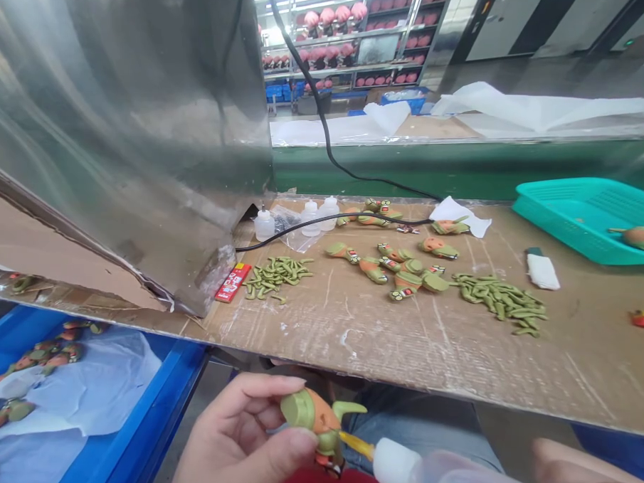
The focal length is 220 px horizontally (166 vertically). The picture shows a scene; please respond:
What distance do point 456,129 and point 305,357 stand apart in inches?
41.75

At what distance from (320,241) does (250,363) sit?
795 millimetres

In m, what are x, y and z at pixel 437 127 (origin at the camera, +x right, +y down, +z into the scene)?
(0.401, -0.552, 0.941)

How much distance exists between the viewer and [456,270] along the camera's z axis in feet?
1.301

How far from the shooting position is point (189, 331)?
268 mm

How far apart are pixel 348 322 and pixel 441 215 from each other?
1.039 ft

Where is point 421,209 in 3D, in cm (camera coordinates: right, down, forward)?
(19.0, -8.6, 51.5)

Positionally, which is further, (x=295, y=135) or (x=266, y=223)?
(x=295, y=135)

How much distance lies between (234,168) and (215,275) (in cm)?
21.1

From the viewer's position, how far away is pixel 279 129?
2.943 ft

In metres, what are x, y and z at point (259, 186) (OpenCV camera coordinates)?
(-0.118, -0.139, 0.403)

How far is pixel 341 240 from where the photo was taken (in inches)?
17.12

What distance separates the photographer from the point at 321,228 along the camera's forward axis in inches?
17.05

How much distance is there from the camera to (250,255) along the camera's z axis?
0.383 metres

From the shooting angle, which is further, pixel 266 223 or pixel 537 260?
pixel 537 260

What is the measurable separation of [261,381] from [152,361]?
0.415 m

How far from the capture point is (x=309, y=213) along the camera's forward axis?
1.285 ft

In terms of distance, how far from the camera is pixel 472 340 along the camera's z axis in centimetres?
31.7

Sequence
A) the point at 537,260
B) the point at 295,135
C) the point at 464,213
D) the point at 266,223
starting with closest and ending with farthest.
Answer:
the point at 266,223, the point at 537,260, the point at 464,213, the point at 295,135

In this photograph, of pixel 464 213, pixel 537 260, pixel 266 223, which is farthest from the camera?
pixel 464 213

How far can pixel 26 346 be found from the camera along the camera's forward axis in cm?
35.7

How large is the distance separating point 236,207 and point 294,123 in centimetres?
88.6
